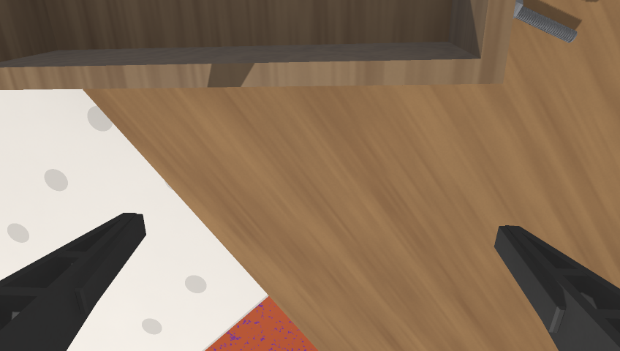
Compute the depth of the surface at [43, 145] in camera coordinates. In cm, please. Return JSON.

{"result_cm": 20.9}

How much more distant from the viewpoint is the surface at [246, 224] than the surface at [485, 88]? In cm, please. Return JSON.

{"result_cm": 3.8}

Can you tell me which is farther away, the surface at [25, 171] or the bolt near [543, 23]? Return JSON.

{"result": "surface at [25, 171]"}

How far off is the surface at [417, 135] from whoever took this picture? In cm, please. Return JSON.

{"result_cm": 18.9}

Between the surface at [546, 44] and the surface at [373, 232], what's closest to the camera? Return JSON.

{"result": "surface at [546, 44]"}

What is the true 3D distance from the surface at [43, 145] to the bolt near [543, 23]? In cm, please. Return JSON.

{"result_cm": 23.2}

